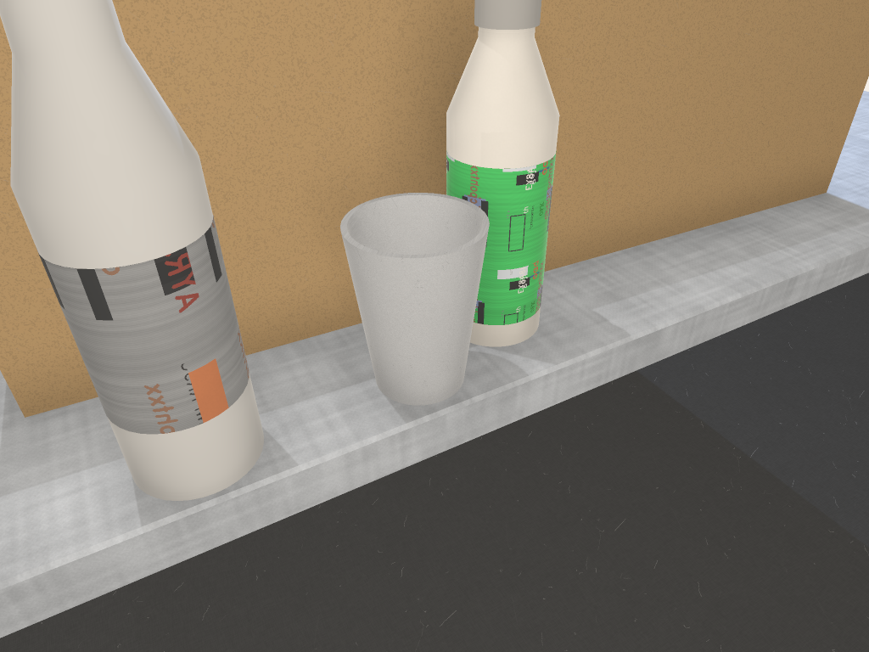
farther object (point (456, 536) | the bottle at (506, 165)): point (456, 536)
point (202, 400) distance to camera (metres): 0.250
point (291, 156)/point (138, 126) farther from lens: point (291, 156)
distance between the bottle at (506, 165) and the cup at (417, 289) (metres): 0.079
closer to viewer point (63, 371) vs point (31, 36): point (31, 36)
range point (291, 156) to point (31, 36) (metres): 0.138
point (214, 210) to point (138, 126) dist (metres): 0.110
